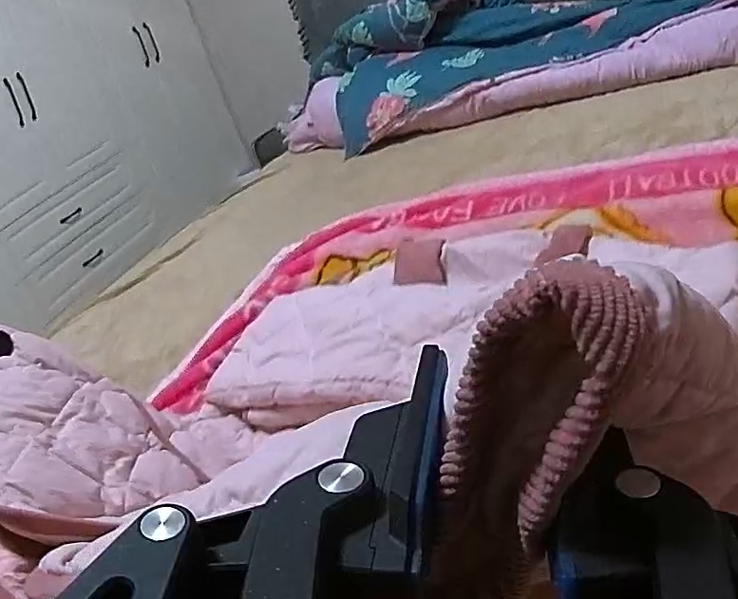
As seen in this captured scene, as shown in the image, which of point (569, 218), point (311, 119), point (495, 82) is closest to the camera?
point (569, 218)

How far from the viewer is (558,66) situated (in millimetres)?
1288

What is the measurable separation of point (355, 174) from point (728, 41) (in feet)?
3.192

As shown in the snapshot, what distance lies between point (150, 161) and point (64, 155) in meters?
0.492

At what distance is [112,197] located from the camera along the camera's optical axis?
2.502 metres

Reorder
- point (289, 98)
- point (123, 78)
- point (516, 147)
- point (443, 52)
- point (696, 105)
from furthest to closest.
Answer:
point (289, 98) > point (123, 78) > point (443, 52) > point (516, 147) > point (696, 105)

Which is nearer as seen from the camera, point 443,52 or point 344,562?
point 344,562

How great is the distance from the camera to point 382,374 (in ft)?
1.565

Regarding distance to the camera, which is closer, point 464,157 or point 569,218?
point 569,218

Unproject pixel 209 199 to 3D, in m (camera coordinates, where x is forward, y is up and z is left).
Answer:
(2.997, 0.502, 0.860)

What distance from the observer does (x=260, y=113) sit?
3.036m

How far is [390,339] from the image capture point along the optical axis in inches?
20.35

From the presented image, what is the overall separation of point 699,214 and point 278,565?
2.192 ft

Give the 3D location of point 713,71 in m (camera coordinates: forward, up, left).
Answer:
(1.060, 0.501, -0.757)

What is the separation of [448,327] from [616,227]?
11.66 inches

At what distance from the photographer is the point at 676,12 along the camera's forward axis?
3.810 feet

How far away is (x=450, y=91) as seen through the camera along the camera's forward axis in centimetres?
142.1

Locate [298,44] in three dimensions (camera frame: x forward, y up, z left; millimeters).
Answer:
(2679, 1236, 386)

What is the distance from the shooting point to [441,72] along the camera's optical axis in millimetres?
1471

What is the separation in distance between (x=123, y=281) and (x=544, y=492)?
152.1 centimetres

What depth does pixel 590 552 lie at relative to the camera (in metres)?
0.068

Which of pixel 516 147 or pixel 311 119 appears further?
pixel 311 119

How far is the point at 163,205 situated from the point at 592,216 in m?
2.462
